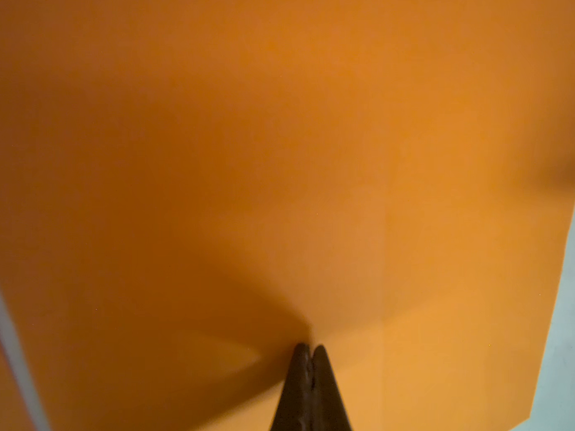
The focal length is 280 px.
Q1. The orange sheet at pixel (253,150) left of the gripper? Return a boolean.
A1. True

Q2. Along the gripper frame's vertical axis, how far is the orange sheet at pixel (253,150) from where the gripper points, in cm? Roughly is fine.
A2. Up: 7cm.

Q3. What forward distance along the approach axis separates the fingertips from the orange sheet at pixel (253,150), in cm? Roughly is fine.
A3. Approx. 1cm.

